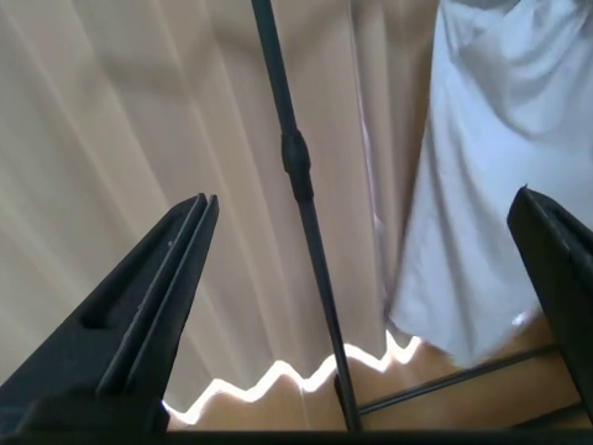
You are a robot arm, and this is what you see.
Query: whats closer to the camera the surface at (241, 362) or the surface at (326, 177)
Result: the surface at (326, 177)
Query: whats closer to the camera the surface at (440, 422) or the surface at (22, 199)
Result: the surface at (22, 199)
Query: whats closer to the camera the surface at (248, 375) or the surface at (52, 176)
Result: the surface at (52, 176)
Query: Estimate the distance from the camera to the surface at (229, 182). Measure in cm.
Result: 78.8 cm
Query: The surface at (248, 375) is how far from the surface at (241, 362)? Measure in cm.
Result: 7.4 cm
